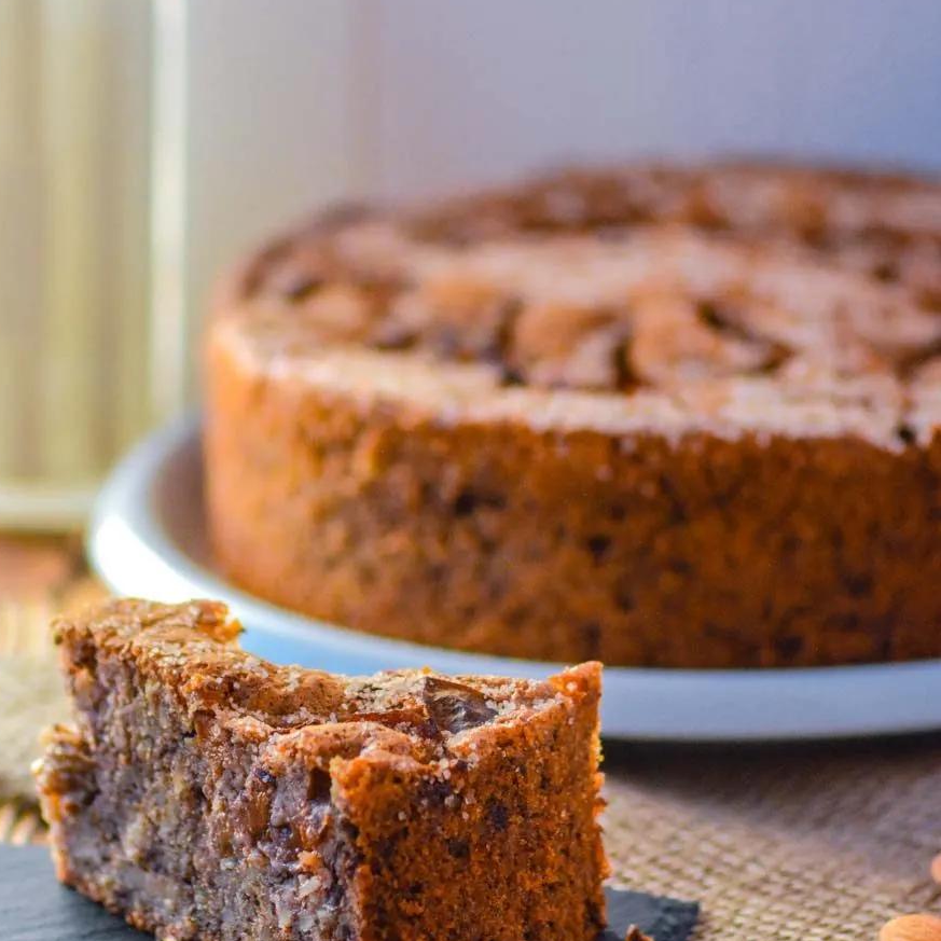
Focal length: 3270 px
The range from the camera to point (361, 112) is 38in.
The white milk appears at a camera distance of 33in.
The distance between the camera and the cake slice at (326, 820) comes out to 21in.
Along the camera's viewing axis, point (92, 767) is 24in out.
